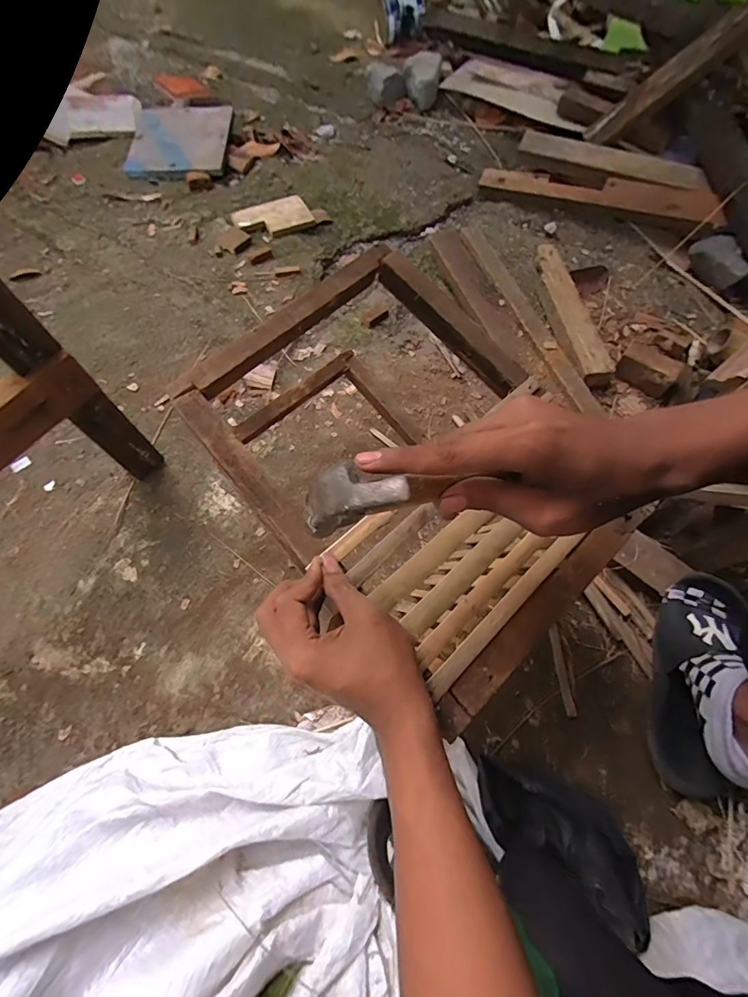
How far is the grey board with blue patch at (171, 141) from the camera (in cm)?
114.5
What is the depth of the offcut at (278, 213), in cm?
104.1
